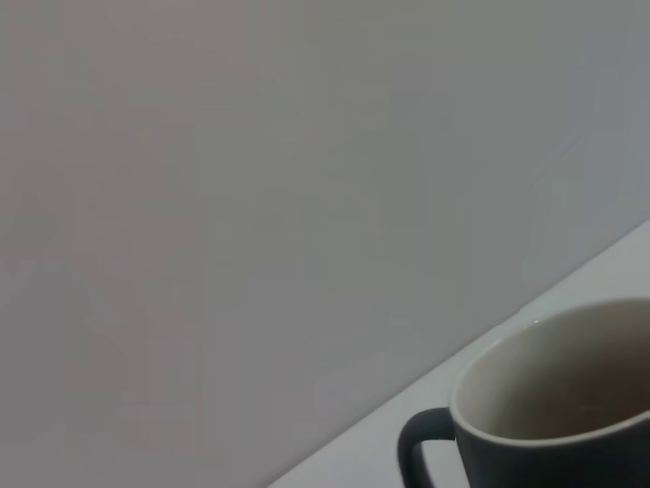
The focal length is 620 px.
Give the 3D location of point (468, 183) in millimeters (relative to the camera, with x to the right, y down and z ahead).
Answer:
(113, -47, 465)

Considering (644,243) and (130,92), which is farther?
(644,243)

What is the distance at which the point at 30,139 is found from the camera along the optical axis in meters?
0.34

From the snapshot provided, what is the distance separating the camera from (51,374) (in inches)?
13.97

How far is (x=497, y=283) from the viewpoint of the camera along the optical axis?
0.49m

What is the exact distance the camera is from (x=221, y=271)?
39.2 centimetres

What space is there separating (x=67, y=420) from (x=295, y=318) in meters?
0.15

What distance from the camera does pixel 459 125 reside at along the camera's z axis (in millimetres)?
456

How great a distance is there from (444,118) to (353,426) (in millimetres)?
230

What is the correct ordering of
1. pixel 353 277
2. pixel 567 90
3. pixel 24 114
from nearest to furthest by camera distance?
pixel 24 114 < pixel 353 277 < pixel 567 90

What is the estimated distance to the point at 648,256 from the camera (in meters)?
0.48

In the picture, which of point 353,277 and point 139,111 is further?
point 353,277

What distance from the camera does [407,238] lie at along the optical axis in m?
0.45

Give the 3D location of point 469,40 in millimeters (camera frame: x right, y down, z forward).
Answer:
(109, -149, 451)

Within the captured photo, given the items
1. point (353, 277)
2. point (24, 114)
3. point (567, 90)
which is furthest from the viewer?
point (567, 90)

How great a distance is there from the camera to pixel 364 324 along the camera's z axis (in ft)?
1.44

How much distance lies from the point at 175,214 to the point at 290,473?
19.0 centimetres

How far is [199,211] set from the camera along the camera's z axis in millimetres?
383

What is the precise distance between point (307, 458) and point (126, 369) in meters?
0.14

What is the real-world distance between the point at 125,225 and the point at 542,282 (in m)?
0.33

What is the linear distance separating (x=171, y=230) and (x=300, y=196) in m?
0.09

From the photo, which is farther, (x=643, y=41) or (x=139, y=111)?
(x=643, y=41)

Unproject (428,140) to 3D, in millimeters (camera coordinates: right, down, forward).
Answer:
(79, -76, 447)
